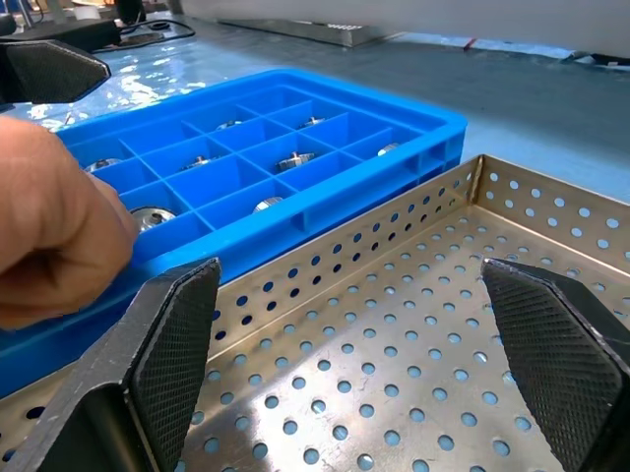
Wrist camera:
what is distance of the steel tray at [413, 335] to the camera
About 19.8 centimetres.
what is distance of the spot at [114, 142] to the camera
About 31.2 centimetres.
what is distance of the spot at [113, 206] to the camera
About 13.8 centimetres.
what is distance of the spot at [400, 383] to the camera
About 17.7 centimetres.
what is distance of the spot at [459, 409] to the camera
About 16.6 centimetres.
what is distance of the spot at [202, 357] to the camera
About 8.6 centimetres.
